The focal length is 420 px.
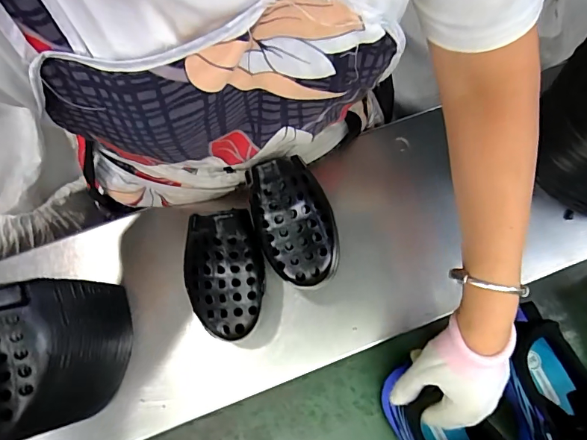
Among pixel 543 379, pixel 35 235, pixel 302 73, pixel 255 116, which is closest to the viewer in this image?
pixel 302 73

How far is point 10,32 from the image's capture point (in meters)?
0.20

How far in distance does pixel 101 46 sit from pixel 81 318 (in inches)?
10.38

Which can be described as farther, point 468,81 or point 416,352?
point 416,352

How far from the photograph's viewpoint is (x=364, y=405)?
46.5cm

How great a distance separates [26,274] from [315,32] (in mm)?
419

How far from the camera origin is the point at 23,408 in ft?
1.08

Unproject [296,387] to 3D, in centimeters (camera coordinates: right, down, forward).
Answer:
(0.3, 18.7, 46.5)

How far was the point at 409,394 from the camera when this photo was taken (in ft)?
1.29

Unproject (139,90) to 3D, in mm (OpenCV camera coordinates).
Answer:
(-88, -74, 236)

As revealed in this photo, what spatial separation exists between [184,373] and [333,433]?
0.17 meters

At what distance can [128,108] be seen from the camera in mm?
246

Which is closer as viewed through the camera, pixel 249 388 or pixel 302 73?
pixel 302 73

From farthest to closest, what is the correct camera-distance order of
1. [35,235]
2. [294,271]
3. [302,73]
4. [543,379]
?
[35,235], [543,379], [294,271], [302,73]

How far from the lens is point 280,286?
0.47 metres

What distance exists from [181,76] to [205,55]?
1.9 centimetres

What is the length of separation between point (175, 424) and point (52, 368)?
15.1 cm

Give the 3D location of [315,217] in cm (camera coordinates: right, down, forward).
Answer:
(2.1, -0.3, 40.3)

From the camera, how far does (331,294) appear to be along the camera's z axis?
0.47 metres

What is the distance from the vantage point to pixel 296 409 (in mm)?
457

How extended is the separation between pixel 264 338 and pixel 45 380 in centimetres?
20.4

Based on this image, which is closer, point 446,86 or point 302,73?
point 302,73

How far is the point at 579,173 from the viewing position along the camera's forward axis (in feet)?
1.46
